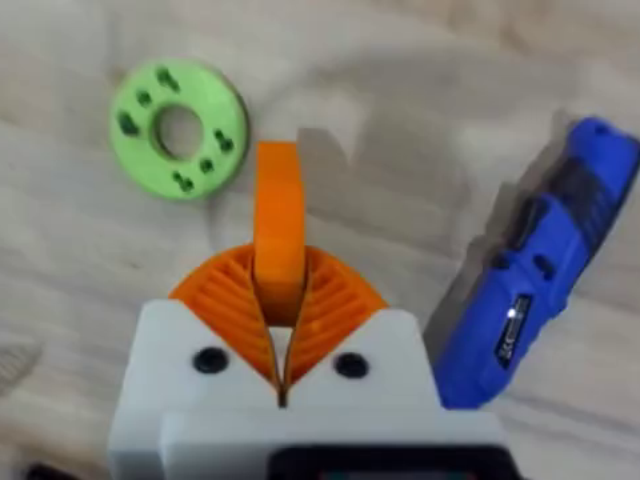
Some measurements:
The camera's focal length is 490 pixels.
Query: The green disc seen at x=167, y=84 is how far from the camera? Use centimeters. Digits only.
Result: 31.4
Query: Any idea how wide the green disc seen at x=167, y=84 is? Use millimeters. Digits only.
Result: 91
